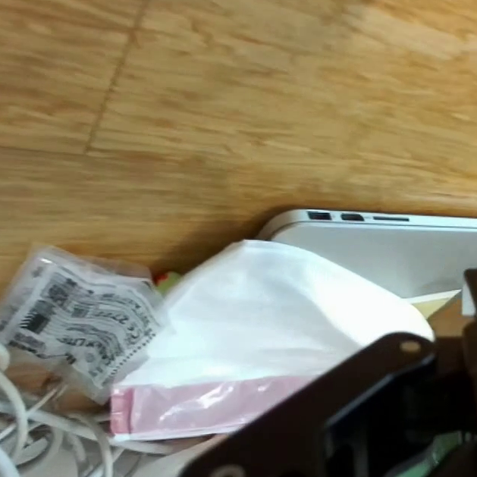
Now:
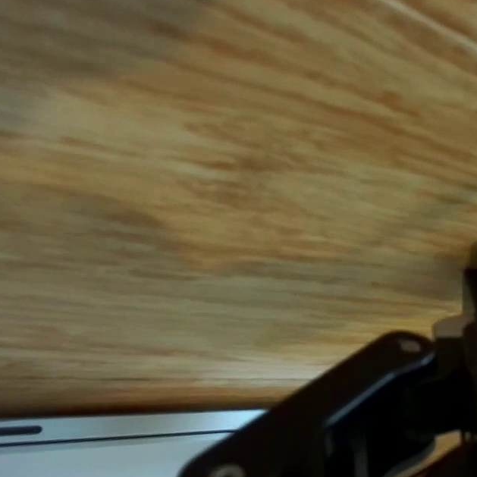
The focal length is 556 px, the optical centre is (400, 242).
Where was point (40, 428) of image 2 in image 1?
[406, 220]
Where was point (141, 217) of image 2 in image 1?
out of view
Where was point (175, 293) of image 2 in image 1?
out of view
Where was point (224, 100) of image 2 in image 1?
out of view
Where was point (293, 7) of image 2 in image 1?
out of view
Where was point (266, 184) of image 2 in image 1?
out of view
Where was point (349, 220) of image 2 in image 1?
out of view
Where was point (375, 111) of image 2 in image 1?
out of view
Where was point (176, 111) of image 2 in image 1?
out of view
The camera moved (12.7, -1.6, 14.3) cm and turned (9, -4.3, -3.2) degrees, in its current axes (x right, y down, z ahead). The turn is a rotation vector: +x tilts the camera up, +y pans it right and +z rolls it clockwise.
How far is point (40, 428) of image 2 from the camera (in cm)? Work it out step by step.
Same point in image 1: (406, 220)
Lens distortion: small
With the camera's turn undone = (406, 220) rotated by (-9, 4.3, 3.2) degrees = (447, 309)
Shift in x = 447 − 40 = 407 px
Pixels from centre = 447 − 400 = 47 px
Depth = (focal length × move right − pixels from centre × move ahead) / shift = (556 × 12.7 − 47 × 14.3) / 407 = (7061.2 − 672.1) / 407 = 6389.1 / 407 = 15.7 cm
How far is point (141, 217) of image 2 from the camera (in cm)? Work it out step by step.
Same point in image 1: out of view, so can't triangulate
Depth by eye ≈ 11.0 cm
